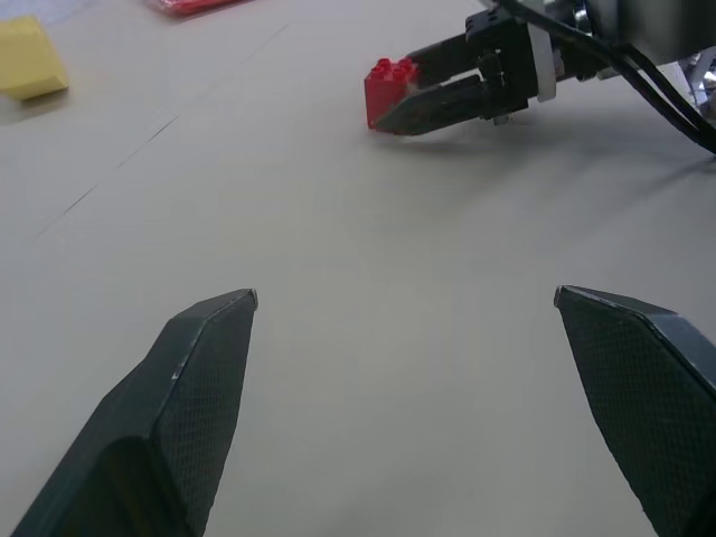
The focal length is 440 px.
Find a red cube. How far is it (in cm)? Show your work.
Pixel: (389, 90)
Edge pixels: (366, 107), (410, 59)
Span in pixels = √((410 - 366)² + (107 - 59)²) = 65 px
True span ≈ 3.8 cm
Depth = focal length · true span / span in pixels = 440 · 3.8 / 65 = 25.7 cm
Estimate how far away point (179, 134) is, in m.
0.316
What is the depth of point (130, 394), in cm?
6.1
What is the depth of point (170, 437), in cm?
6.0
